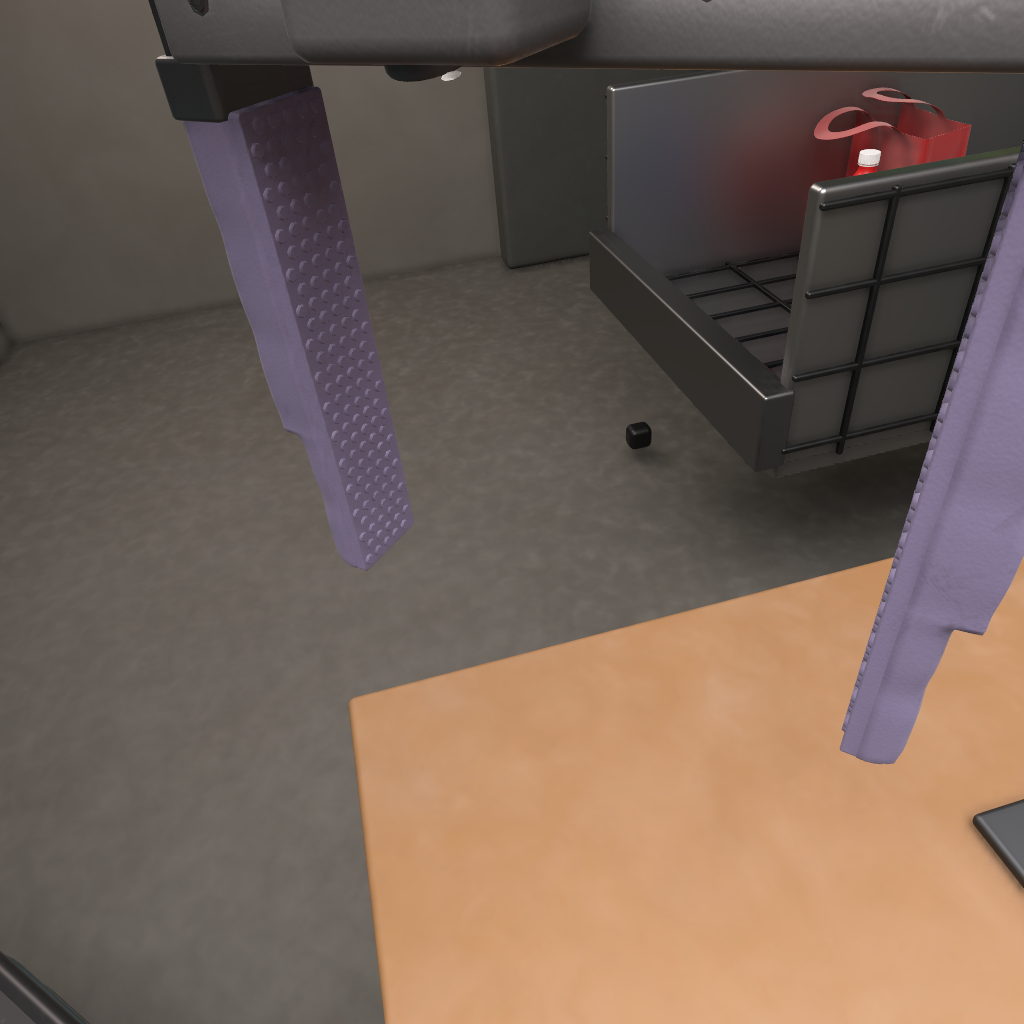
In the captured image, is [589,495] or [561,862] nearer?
[561,862]

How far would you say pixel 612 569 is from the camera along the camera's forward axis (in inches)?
66.34

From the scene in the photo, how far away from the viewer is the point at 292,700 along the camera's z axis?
1.48 meters

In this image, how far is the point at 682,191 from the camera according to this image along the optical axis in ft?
5.22

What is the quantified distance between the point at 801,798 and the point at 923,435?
3.148 ft

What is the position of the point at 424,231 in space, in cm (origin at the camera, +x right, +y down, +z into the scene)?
(-34.7, -111.2, 305.4)

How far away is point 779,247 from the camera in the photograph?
67.90 inches

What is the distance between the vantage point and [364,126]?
109.39 inches

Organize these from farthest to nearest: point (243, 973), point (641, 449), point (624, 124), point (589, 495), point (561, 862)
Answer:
1. point (641, 449)
2. point (589, 495)
3. point (624, 124)
4. point (243, 973)
5. point (561, 862)

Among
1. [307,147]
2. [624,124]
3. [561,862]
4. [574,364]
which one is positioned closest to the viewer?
[307,147]

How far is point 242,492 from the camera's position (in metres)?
2.03

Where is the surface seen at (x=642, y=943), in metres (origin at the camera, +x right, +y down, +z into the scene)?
(0.062, 0.204, 0.364)

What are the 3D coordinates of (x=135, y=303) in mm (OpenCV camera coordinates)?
(-1437, -796, 2940)

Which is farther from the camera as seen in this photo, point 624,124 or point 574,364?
point 574,364

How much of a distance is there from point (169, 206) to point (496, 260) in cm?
123.2

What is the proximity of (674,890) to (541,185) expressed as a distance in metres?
2.87

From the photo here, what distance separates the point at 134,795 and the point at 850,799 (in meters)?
1.30

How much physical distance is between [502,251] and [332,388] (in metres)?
3.06

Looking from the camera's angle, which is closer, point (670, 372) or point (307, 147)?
point (307, 147)

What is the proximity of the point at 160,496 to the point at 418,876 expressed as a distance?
1888 mm

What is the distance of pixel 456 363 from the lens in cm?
248.9

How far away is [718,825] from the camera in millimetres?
406

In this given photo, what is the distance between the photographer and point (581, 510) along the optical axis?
1852 mm
